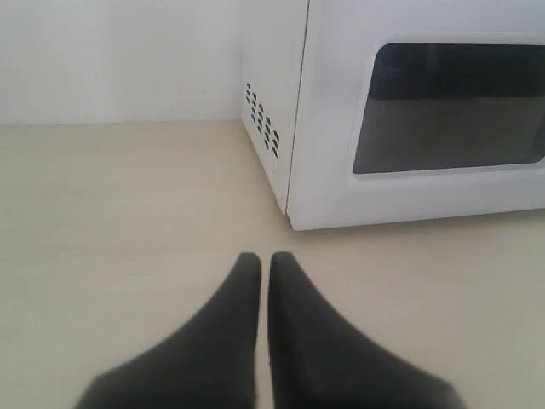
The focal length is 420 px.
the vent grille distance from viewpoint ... 0.52m
